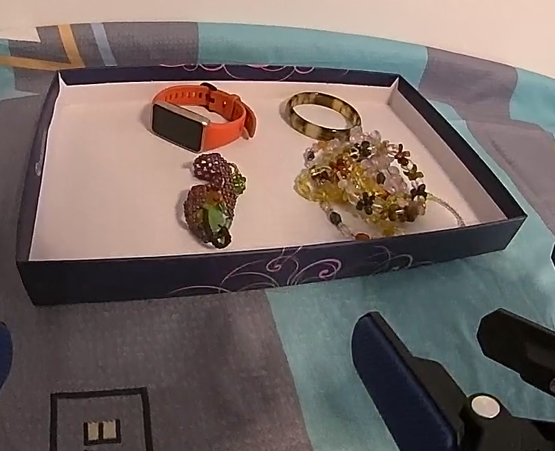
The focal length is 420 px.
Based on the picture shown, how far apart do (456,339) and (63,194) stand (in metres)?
0.232

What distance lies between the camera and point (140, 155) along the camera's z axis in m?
0.256

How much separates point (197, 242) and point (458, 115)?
0.309 meters

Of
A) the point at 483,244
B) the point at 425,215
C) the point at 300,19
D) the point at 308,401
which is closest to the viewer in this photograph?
the point at 308,401

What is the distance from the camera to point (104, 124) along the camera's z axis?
0.273 metres

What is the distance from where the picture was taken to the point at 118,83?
28.6cm

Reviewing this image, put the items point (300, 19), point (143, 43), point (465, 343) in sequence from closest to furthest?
point (465, 343), point (143, 43), point (300, 19)

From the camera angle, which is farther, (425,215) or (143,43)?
(143,43)

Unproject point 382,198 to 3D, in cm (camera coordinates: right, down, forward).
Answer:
(6.6, -1.6, 26.0)

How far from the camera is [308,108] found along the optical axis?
34.1cm

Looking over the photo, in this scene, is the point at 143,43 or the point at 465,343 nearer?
the point at 465,343

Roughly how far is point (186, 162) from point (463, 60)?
0.375 m

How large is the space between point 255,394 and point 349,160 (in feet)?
0.525

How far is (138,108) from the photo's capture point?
0.963 ft

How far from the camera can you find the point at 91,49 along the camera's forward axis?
12.38 inches

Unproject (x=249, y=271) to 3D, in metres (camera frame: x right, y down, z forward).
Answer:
(-0.012, 0.021, 0.190)

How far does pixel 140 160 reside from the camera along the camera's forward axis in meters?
0.253

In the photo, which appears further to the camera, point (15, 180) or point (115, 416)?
point (15, 180)

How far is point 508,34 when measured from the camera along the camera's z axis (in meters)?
0.454

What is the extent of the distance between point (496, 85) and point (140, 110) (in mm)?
442

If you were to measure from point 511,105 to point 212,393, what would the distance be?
21.24 inches

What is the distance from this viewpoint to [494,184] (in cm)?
27.6

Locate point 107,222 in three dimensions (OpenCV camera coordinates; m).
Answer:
(-0.090, -0.001, 0.212)
